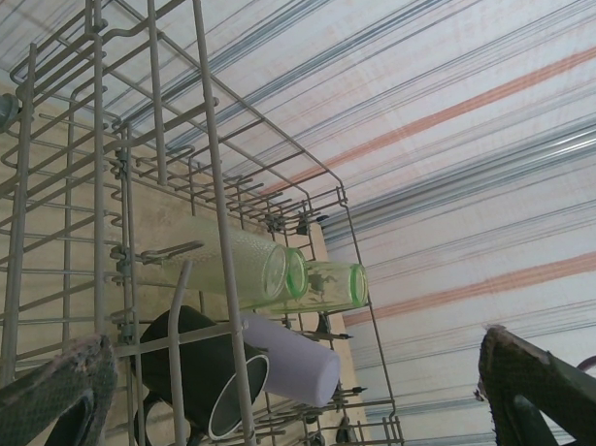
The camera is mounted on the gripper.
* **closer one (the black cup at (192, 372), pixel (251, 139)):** The black cup at (192, 372)
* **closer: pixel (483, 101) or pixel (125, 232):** Pixel (125, 232)
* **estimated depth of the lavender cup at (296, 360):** 41 cm
